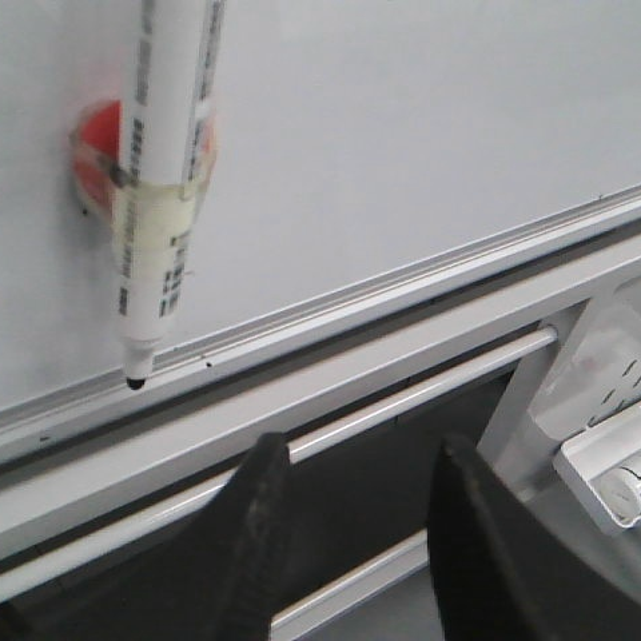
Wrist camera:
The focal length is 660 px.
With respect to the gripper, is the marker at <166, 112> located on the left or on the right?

left

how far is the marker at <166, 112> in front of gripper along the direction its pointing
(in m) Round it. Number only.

0.02

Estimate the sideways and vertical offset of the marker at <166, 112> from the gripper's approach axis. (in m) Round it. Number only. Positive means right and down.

[-0.03, -0.06]

